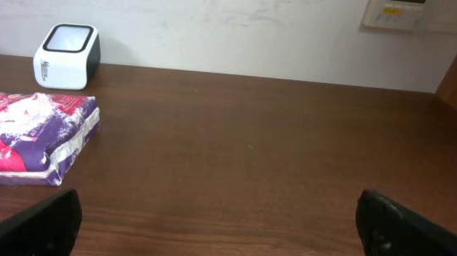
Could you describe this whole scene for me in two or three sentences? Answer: A dark brown wooden surface fills most of the view, with a pale wall behind it. On the left are a small white device with a dark-framed face and a purple, pink and white plastic-wrapped package. Two dark gripper fingers poke in from the lower corners, and part of a pale fixture shows on the wall at the upper right.
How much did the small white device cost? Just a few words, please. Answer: Can't tell from the photo.
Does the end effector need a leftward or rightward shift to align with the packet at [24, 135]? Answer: left
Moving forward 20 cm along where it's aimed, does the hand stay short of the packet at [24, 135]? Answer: nope
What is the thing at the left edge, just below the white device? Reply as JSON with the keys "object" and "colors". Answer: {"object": "plastic-wrapped package", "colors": ["purple", "pink", "white"]}
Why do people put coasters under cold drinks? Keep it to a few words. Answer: To protect the table from moisture.
